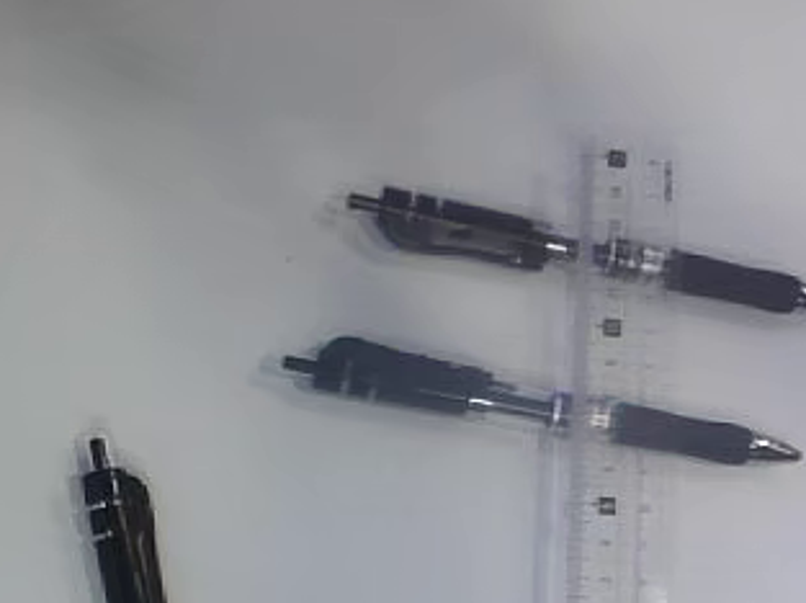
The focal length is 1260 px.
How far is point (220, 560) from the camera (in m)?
0.330
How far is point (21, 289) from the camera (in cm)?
33.5
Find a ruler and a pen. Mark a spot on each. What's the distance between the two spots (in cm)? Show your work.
Ruler: at (619, 490), depth ≈ 34.8 cm
Pen: at (354, 367), depth ≈ 33.7 cm
Offset in the image plane ≈ 8.0 cm
Depth offset = 34.8 - 33.7 = 1.1 cm
Straight-line distance = √(offset in the image plane² + depth offset²) = √(8.0² + 1.1²) = 8.1 cm
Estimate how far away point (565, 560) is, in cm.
34.4
